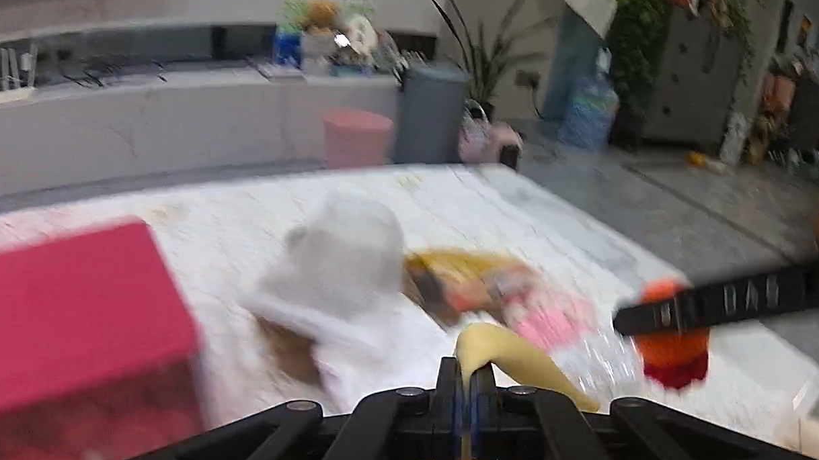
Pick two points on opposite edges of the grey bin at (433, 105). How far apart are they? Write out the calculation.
Real size ≈ 22.3 cm
Edge pixels: (399, 111), (461, 120)
Size in pixels = sqrt((461 - 399)^2 + (120 - 111)^2) = 63 px
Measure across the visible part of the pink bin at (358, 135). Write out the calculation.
Real size ≈ 19.5 cm
Edge pixels: (325, 139), (389, 135)
Size in pixels = sqrt((389 - 325)^2 + (139 - 135)^2) = 64 px
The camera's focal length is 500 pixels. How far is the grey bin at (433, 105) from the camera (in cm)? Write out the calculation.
Distance = focal length * real size / size in pixels = 500 * 22.3 / 63 = 177.0 cm
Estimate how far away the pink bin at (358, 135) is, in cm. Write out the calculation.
Distance = focal length * real size / size in pixels = 500 * 19.5 / 64 = 152.3 cm
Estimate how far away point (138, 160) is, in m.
1.351
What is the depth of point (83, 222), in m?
0.394
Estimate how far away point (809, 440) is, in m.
0.278
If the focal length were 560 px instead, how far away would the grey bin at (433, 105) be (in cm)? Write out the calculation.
Distance = focal length * real size / size in pixels = 560 * 22.3 / 63 = 198.2 cm
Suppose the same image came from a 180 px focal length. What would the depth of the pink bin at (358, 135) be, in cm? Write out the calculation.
Distance = focal length * real size / size in pixels = 180 * 19.5 / 64 = 54.8 cm
